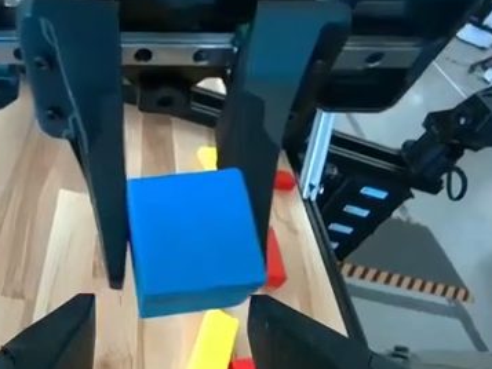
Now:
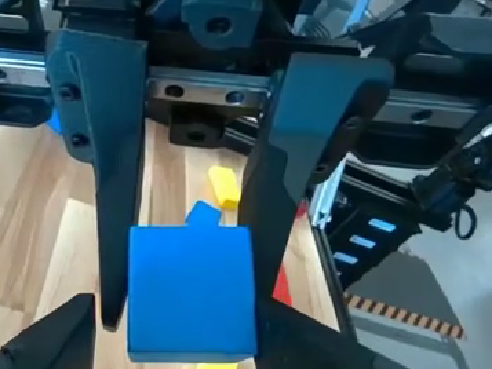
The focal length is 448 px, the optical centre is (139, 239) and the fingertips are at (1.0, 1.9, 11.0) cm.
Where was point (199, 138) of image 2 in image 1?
[167, 103]
